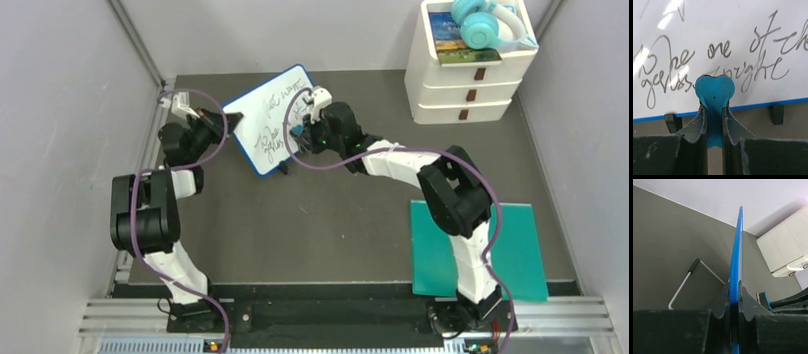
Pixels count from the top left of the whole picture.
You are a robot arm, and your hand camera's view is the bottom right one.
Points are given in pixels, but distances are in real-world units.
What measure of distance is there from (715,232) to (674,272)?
22.7 cm

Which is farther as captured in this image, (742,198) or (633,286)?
(742,198)

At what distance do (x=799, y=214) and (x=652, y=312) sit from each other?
64.7 cm

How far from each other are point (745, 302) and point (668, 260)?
9.79 inches

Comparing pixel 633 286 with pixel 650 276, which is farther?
pixel 650 276

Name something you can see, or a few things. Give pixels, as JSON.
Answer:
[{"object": "bent white wire leg", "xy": [681, 287]}]

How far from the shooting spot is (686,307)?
0.923 ft

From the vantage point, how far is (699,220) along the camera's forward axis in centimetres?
44.1

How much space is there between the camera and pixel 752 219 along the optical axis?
580mm

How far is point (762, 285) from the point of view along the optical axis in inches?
20.33

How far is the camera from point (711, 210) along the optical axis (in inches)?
18.74

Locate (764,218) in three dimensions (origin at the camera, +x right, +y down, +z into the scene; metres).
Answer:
(0.191, -0.208, 0.598)

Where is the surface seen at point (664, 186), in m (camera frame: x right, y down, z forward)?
(-0.138, -0.197, 0.362)

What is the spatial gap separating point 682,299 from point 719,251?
0.664 feet

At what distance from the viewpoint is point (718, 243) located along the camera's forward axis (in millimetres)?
456

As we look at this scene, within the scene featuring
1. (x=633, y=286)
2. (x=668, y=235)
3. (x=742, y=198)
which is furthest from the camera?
(x=742, y=198)

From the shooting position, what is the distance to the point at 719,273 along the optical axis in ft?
1.285

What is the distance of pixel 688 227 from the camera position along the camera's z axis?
0.394m
